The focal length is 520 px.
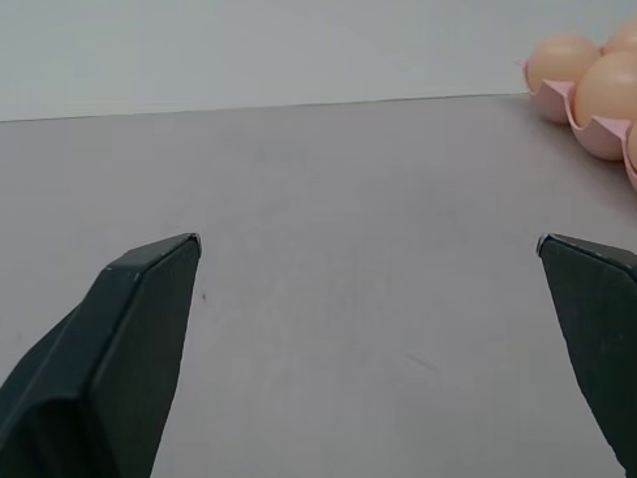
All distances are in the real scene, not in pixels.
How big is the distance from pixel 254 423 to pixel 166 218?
11.6 cm

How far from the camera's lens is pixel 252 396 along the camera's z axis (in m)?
0.161

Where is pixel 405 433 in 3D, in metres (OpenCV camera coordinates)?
(0.025, 0.055, 0.147)

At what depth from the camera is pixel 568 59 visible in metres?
0.270

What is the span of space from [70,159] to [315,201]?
0.143 meters

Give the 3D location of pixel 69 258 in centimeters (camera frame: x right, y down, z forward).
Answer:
(-10.5, 0.8, 21.6)

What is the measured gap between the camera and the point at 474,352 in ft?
0.551

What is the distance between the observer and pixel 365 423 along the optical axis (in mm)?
151

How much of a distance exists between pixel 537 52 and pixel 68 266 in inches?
10.37

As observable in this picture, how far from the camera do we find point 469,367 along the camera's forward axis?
0.163m

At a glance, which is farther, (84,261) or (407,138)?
(407,138)

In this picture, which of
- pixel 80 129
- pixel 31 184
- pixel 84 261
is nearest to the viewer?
pixel 84 261

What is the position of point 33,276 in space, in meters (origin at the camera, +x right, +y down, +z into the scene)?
(-0.116, 0.015, 0.208)

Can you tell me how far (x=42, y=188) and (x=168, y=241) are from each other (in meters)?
0.205

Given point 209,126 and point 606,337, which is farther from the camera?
point 209,126

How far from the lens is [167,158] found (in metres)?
0.277

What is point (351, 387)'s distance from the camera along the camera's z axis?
6.36 inches

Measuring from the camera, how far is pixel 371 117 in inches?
11.88

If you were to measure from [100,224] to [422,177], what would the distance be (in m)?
0.154

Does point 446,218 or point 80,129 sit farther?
point 80,129

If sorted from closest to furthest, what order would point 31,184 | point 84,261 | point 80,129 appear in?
point 84,261 → point 31,184 → point 80,129

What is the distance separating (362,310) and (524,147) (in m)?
0.148

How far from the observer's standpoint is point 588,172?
254 millimetres
